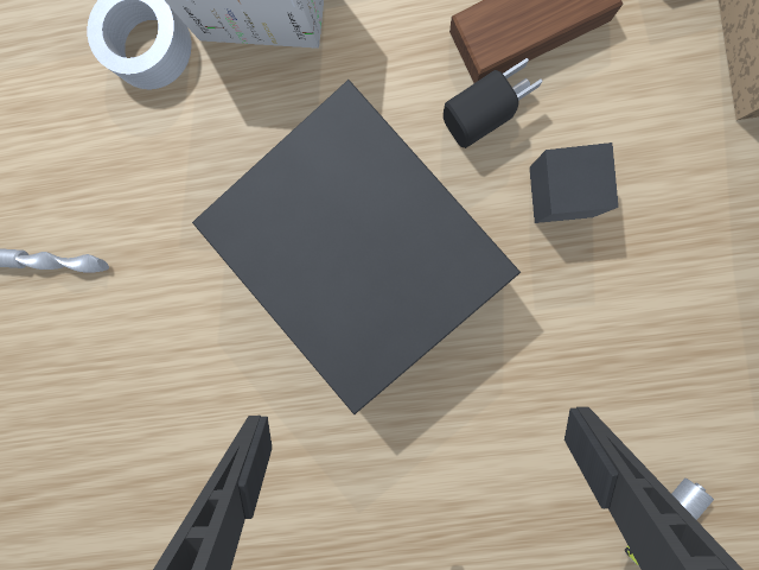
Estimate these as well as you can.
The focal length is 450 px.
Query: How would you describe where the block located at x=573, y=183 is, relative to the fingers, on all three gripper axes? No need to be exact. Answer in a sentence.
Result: My fingers reach the block located at x=573, y=183 once I move 8 centimetres to the right, 4 centimetres up and 12 centimetres forward.
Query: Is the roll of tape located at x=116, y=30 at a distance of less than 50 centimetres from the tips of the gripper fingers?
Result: Yes.
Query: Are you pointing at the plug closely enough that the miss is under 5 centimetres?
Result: No.
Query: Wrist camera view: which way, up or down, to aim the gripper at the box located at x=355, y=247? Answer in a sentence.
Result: In my own camera frame, to point at the box located at x=355, y=247 I have to go up.
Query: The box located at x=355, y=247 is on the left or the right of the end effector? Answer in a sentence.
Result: The side of the gripper that the box located at x=355, y=247 is on is the left.
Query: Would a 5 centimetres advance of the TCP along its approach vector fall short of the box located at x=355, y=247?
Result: Yes.
